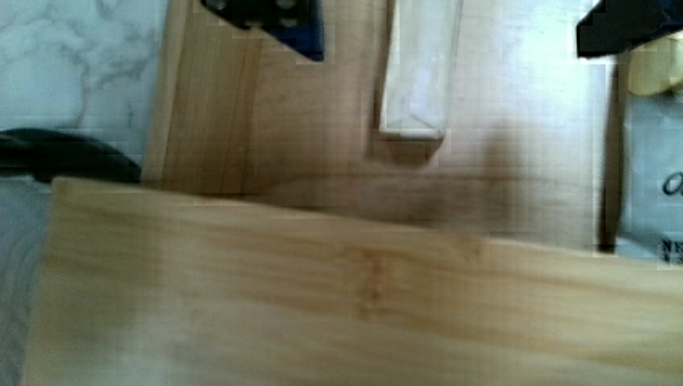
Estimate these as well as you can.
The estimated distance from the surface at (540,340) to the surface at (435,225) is eleven centimetres.
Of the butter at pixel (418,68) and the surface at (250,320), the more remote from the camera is the butter at pixel (418,68).
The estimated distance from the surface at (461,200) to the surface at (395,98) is six centimetres.
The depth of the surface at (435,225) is twenty-five centimetres.
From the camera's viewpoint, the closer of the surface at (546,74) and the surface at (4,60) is the surface at (546,74).
